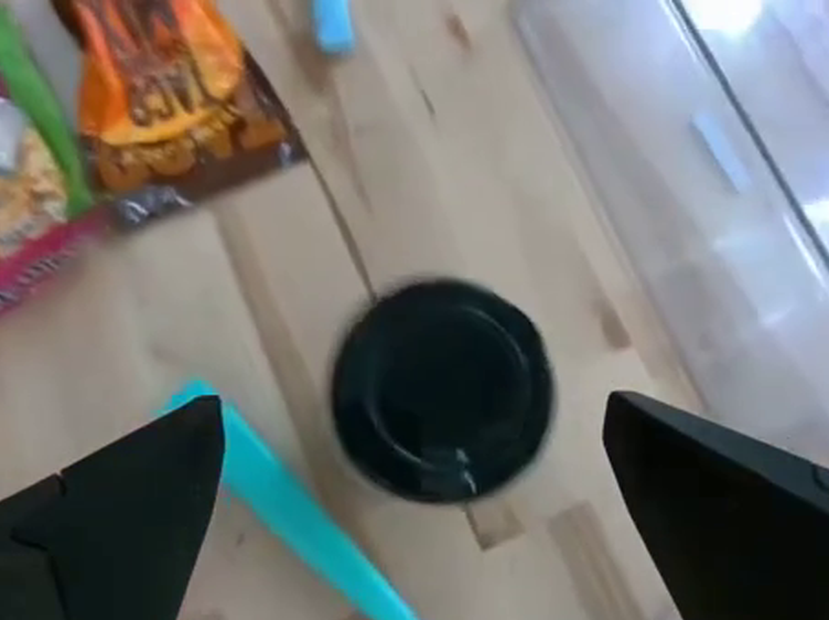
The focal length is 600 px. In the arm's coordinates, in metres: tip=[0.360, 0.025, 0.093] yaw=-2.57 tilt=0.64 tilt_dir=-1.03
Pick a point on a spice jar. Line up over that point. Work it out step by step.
Spice jar: pixel (443, 388)
Going straight down, the gripper lands at: (428, 430)
Error right in the picture ~ 0.003 m
Error up in the picture ~ 0.008 m
Picture right, in the arm's axes = (cos(yaw), sin(yaw)) = (cos(-2.57), sin(-2.57)) = (-0.841, -0.541)
Picture up, in the arm's axes = (-sin(yaw), cos(yaw)) = (0.541, -0.841)
Move = error right * picture right + error up * picture up = 0.003 * (-0.841, -0.541) + 0.008 * (0.541, -0.841) = (0.002, -0.008) m
Target = tip + move = (0.360, 0.025) + (0.002, -0.008) = (0.362, 0.017) m
Distance to move = sqrt(0.002**2 + (-0.008)**2) = 0.008 m
Lined up to begin with (within 0.02 m)? 0.008 < 0.02, so yes
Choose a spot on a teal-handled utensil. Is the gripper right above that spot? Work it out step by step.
Teal-handled utensil: pixel (286, 516)
Going straight down, the gripper lands at: (428, 430)
Error right in the picture ~ -0.037 m
Error up in the picture ~ -0.019 m
Picture right, in the arm's axes = (cos(yaw), sin(yaw)) = (cos(-2.57), sin(-2.57)) = (-0.841, -0.541)
Picture up, in the arm's axes = (-sin(yaw), cos(yaw)) = (0.541, -0.841)
Move = error right * picture right + error up * picture up = -0.037 * (-0.841, -0.541) + (-0.019) * (0.541, -0.841) = (0.021, 0.036) m
Target = tip + move = (0.360, 0.025) + (0.021, 0.036) = (0.381, 0.061) m
Distance to move = sqrt(0.021**2 + 0.036**2) = 0.042 m
Lined up (within 0.02 m)? 0.042 >= 0.02, so no
